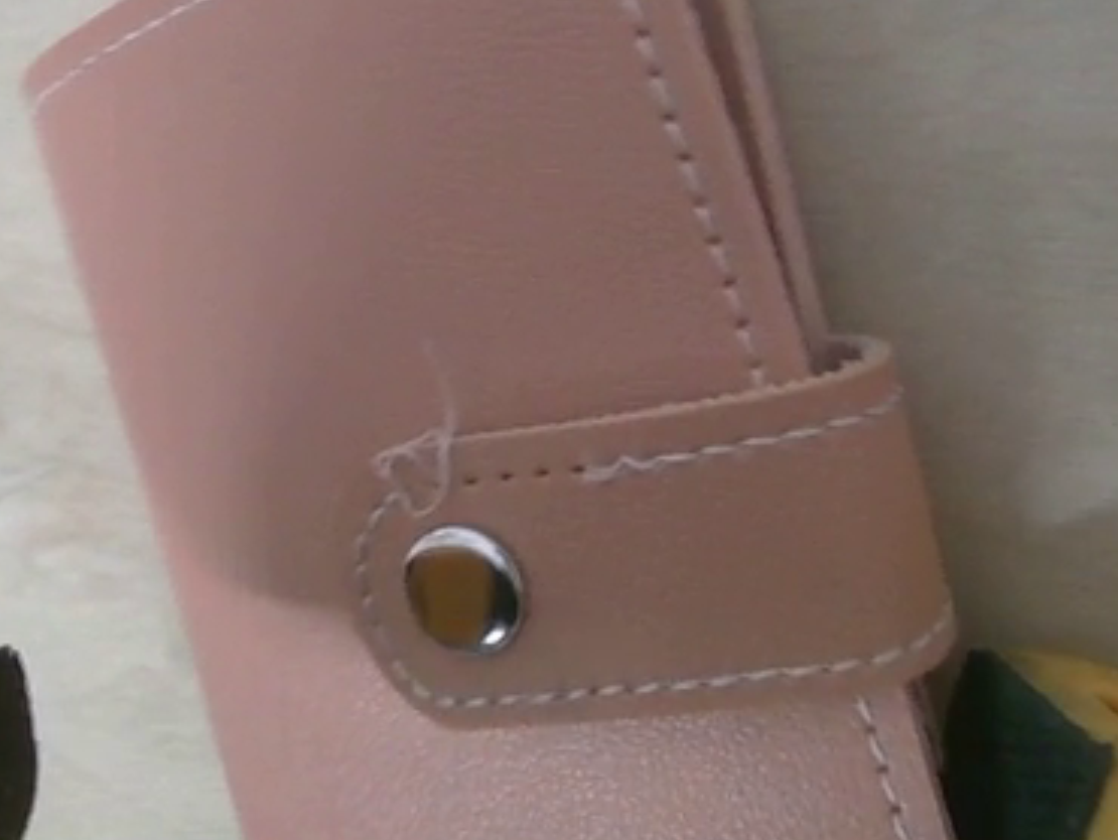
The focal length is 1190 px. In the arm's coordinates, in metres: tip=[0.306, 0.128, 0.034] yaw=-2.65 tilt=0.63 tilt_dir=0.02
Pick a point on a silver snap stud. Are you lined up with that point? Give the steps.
Silver snap stud: pixel (466, 590)
Going straight down, the gripper lands at: (485, 703)
Gap right in the image ≈ 0.003 m
Gap up in the image ≈ 0.013 m
Image right, in the arm's axes = (cos(yaw), sin(yaw)) = (cos(-2.65), sin(-2.65)) = (-0.882, -0.472)
Image up, in the arm's axes = (-sin(yaw), cos(yaw)) = (0.472, -0.882)
Move = gap right × image right + gap up × image up = 0.003 × (-0.882, -0.472) + 0.013 × (0.472, -0.882) = (0.003, -0.013) m
Target = tip + move = (0.306, 0.128) + (0.003, -0.013) = (0.309, 0.115) m
Distance to move = √(0.003² + (-0.013)²) = 0.013 m
Lined up (within 0.02 m)? 0.013 < 0.02, so yes
